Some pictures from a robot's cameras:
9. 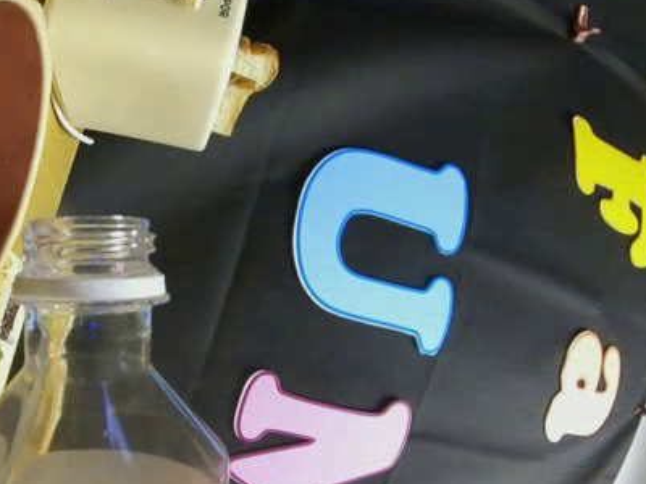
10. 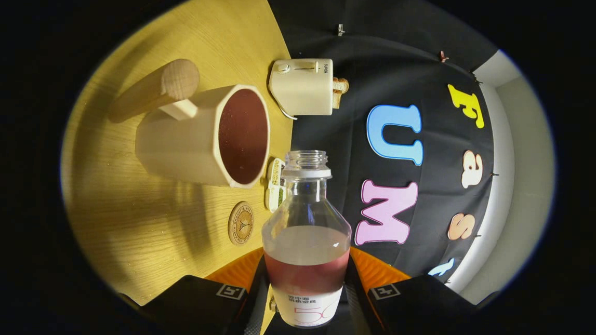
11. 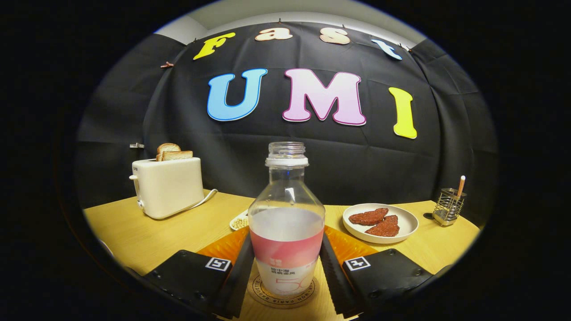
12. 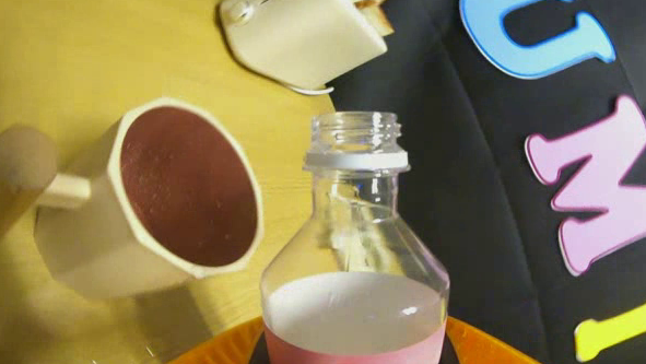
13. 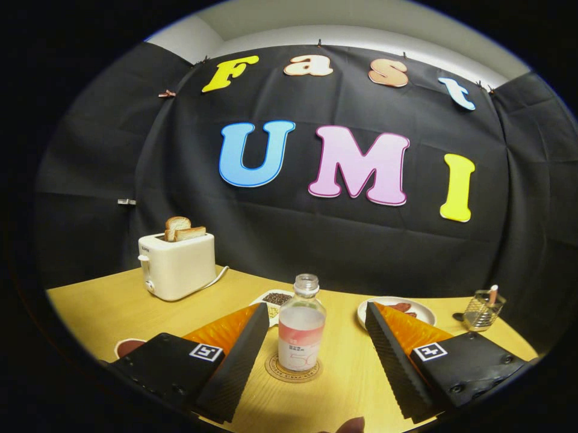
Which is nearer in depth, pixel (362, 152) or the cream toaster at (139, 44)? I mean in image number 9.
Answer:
The cream toaster at (139, 44)
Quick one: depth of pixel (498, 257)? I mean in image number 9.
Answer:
38.0 inches
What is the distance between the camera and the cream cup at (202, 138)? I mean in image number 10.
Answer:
2.8 inches
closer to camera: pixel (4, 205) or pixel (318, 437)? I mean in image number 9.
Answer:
Pixel (4, 205)
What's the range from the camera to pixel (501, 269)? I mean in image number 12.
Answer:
25.9 inches
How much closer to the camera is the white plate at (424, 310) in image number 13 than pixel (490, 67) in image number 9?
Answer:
29.7 inches
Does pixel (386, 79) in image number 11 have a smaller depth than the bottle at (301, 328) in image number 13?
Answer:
No
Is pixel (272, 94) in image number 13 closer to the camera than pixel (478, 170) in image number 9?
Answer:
Yes
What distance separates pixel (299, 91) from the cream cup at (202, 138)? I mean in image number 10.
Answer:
15.0 inches
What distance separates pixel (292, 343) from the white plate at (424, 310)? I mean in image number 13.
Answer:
15.4 inches
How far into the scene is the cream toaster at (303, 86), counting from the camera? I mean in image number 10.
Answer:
14.8 inches
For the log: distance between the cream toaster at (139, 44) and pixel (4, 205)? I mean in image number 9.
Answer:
12.6 inches
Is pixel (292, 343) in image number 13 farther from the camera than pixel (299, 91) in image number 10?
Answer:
No
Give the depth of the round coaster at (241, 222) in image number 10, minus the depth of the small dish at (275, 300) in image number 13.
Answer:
-5.8 inches
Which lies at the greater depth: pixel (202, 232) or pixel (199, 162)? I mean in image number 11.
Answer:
Pixel (199, 162)
